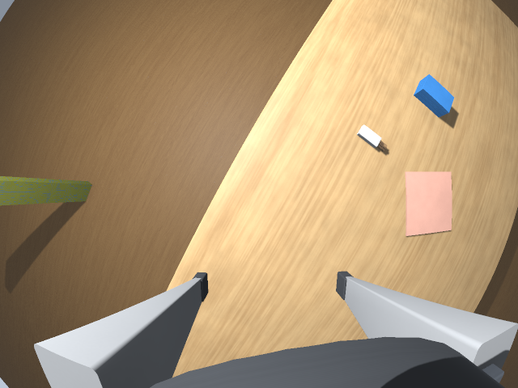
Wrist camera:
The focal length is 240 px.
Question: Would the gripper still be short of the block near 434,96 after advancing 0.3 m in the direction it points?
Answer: no

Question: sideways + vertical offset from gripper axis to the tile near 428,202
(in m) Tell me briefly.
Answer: Go 0.284 m right and 0.043 m up.

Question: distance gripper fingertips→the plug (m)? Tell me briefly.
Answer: 0.299 m away.

